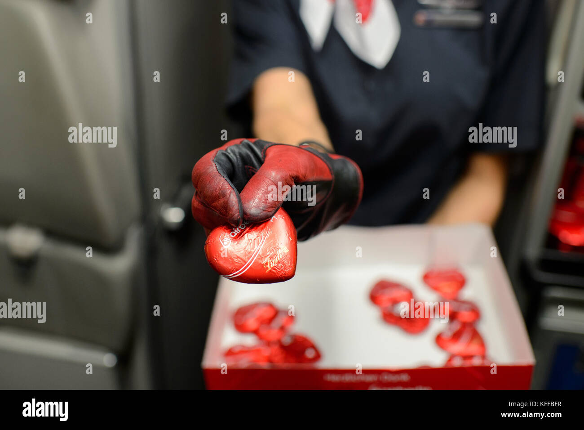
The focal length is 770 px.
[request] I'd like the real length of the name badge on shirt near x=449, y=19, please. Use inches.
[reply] 2.6 in
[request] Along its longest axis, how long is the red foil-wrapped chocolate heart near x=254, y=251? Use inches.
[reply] 2.1 in
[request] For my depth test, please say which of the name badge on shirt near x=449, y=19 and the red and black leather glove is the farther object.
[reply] The name badge on shirt
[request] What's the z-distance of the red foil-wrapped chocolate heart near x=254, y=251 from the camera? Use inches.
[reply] 18.1 in
